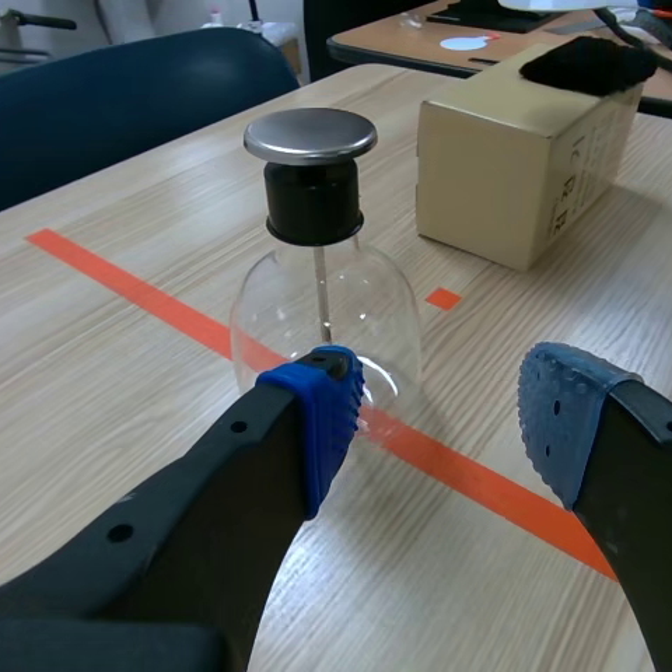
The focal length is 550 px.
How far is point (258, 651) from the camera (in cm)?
21.4
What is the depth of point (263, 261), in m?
0.238
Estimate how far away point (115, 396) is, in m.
0.315
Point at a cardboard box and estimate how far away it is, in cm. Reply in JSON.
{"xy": [520, 154], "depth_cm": 34.7}
